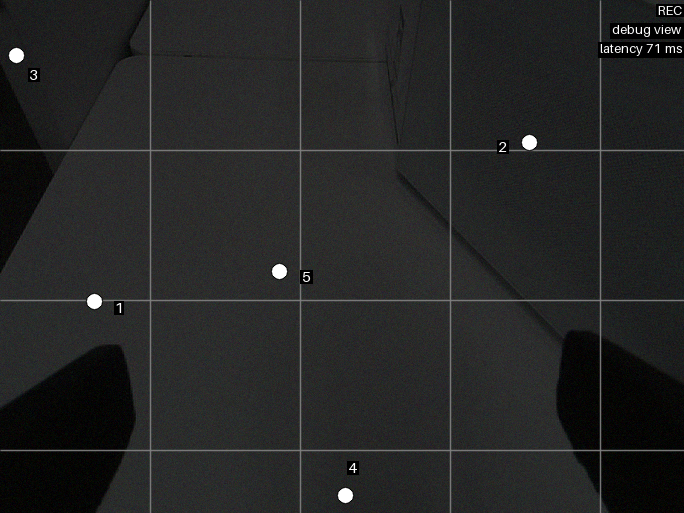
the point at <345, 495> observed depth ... 33 centimetres
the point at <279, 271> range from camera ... 46 centimetres
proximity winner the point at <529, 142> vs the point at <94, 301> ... the point at <529, 142>
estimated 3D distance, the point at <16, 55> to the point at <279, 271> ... 30 centimetres
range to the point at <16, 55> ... 47 centimetres
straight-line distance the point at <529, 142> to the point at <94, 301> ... 35 centimetres
